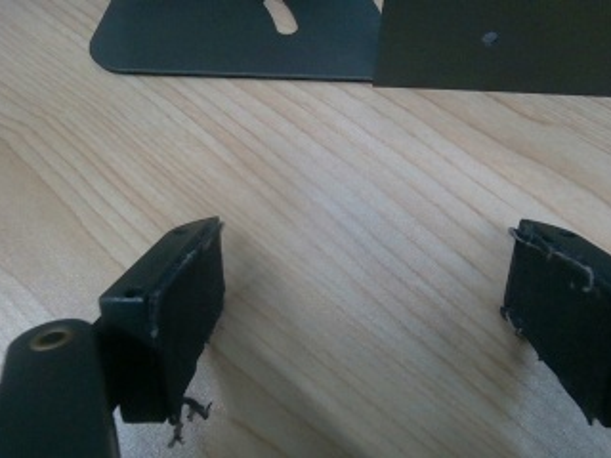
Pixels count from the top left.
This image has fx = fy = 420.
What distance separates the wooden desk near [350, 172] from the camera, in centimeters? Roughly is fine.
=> 12 centimeters
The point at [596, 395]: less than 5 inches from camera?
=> yes
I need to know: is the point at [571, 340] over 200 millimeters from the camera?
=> no
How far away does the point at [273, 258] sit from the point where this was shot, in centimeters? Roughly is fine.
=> 11 centimeters
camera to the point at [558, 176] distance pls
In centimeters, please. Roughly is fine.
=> 12 centimeters
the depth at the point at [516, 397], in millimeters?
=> 91 millimeters
